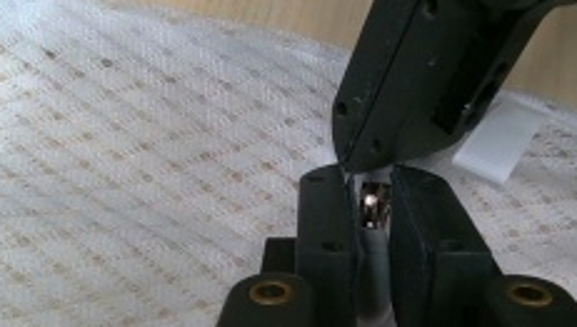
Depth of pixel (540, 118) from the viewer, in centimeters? I'd estimate 11.7 cm.
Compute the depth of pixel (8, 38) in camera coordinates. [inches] Its depth is about 5.1 in.
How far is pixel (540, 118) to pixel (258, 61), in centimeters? Best guess: 6.5 cm.
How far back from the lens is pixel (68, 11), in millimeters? Roughly 131 mm from the viewpoint.
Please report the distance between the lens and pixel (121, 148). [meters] Depth: 0.120 m.
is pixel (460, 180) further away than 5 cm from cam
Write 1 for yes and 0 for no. 1
